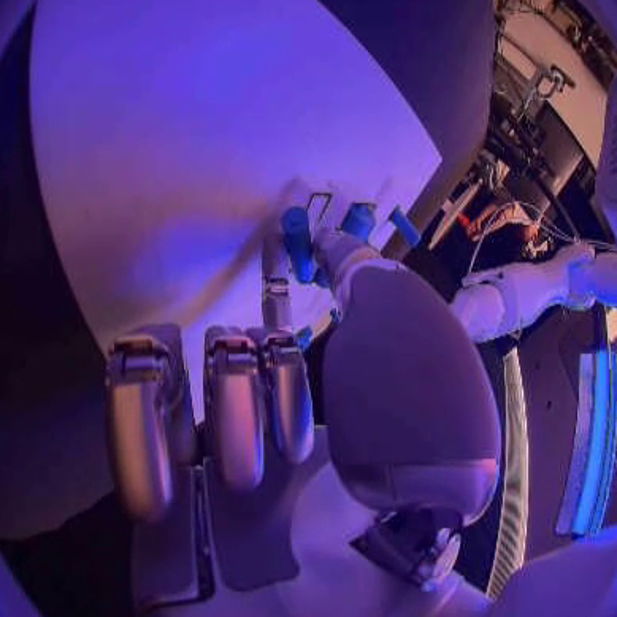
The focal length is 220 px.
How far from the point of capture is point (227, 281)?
0.130 meters

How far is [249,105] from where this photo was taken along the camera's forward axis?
0.213ft

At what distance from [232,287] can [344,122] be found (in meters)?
0.108

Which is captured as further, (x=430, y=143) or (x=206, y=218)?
(x=430, y=143)

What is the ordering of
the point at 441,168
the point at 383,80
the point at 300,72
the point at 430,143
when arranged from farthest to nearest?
the point at 441,168 > the point at 430,143 > the point at 383,80 > the point at 300,72

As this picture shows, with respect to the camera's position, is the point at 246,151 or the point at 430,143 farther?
the point at 430,143

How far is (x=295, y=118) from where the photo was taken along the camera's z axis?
8.2cm

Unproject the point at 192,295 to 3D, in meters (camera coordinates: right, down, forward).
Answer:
(-0.067, -0.006, 0.114)

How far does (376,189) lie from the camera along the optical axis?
0.608 ft

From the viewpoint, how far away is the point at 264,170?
92 mm

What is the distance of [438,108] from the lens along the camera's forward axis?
15.2cm

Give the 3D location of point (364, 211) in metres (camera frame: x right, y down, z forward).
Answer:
(0.039, -0.054, 0.140)

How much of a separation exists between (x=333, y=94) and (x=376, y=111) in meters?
0.044

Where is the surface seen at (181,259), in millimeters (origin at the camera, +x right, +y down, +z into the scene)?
(-62, -19, 92)

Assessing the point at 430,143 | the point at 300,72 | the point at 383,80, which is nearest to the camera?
the point at 300,72

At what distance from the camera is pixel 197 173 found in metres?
0.070

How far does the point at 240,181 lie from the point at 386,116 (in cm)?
10.8

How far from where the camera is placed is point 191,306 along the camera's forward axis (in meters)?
0.119

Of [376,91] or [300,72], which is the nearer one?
[300,72]

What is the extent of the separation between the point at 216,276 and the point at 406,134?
178 millimetres

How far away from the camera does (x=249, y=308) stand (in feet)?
0.567

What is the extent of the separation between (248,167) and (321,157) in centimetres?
4.7

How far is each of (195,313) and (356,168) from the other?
0.137m
